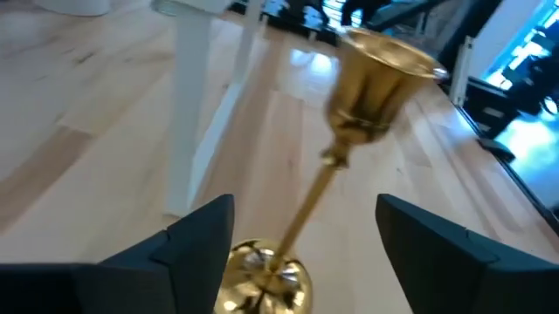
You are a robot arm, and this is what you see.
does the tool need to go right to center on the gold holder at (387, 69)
Yes
